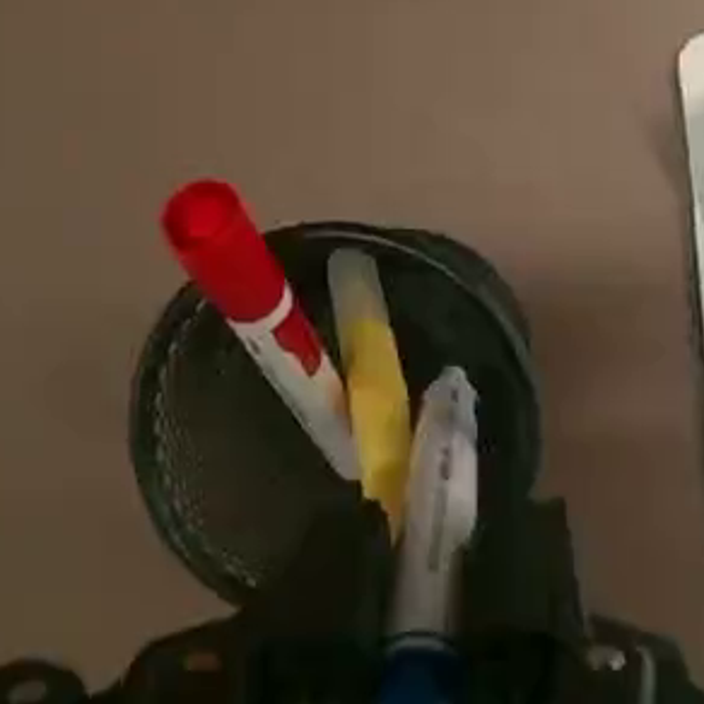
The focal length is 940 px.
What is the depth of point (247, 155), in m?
0.295
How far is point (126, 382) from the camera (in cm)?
30.1
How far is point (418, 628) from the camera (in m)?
0.118
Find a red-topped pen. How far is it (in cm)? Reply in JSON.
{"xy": [210, 232], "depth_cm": 15.7}
